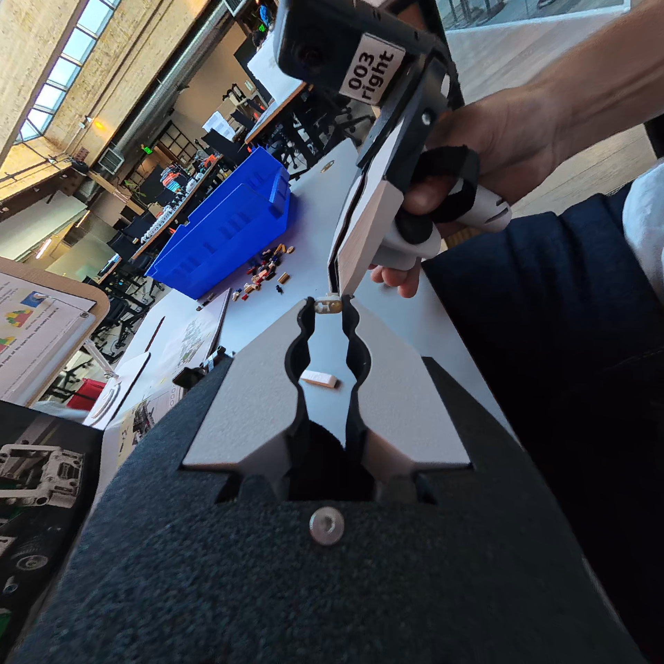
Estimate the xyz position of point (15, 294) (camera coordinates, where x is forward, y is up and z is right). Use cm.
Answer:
(48.7, 6.6, -55.3)

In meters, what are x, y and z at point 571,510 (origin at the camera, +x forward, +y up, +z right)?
(0.196, -0.126, 0.169)

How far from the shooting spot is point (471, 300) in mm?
305

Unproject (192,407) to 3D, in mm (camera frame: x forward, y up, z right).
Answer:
(77, -21, -39)

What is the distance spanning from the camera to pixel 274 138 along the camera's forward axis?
3.105 m

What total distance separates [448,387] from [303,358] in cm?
5.1

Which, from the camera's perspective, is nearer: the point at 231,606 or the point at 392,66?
the point at 231,606

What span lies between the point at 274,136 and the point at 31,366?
3.438m

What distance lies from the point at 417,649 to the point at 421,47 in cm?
26.6

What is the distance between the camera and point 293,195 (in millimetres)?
606

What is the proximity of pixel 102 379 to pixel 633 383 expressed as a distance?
17.414 feet

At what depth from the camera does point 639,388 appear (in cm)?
19.2

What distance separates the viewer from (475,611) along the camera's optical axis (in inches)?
1.59

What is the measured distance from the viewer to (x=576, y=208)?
11.52 inches

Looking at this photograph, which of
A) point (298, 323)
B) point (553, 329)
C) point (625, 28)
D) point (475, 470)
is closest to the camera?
point (475, 470)

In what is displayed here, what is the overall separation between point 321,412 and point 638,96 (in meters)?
0.297

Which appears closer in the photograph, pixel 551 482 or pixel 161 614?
pixel 161 614

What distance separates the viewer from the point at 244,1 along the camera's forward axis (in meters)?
4.654

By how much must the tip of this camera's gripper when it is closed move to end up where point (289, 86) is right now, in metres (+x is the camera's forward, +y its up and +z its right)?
(2.735, 2.529, -0.439)

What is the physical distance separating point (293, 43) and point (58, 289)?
610 mm

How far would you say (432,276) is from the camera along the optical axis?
13.92 inches

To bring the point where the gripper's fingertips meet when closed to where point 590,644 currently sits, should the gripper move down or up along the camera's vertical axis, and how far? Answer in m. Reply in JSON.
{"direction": "down", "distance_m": 0.057}

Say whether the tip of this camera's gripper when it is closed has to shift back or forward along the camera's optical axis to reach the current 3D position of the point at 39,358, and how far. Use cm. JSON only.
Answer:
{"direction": "forward", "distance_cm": 29.5}

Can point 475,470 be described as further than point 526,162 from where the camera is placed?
No

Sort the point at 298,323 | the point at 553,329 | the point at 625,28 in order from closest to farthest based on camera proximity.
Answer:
the point at 298,323 < the point at 625,28 < the point at 553,329

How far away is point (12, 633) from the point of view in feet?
0.923

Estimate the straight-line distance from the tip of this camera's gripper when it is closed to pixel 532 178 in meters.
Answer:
0.181
